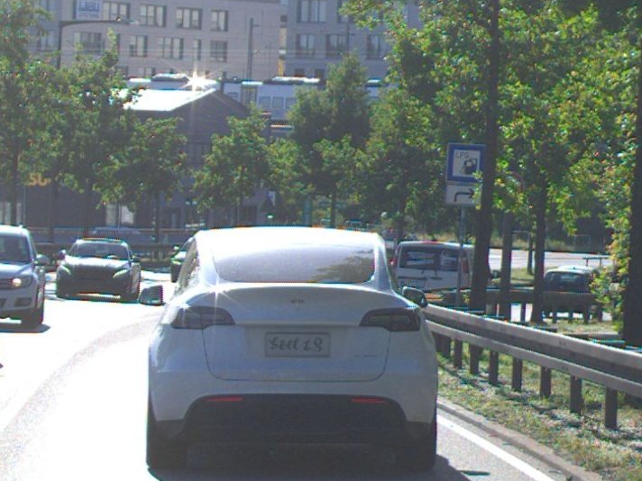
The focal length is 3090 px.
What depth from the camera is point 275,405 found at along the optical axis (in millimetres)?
18984

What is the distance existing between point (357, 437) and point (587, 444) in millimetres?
3360

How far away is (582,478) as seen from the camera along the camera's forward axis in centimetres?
1978

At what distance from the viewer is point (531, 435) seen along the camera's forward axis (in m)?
24.2

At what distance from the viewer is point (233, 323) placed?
1918cm

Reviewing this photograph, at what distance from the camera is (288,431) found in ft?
63.0

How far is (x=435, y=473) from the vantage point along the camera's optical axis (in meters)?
20.2

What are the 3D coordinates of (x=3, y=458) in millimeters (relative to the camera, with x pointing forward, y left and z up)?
(20791, 2130, -1456)

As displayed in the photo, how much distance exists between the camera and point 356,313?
19.2 meters

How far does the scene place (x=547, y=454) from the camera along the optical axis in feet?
72.3

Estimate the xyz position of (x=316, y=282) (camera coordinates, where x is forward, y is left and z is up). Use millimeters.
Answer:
(19236, 31, -257)

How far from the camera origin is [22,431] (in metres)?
24.0

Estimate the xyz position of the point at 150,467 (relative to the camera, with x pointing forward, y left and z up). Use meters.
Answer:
(20.21, 1.12, -1.48)
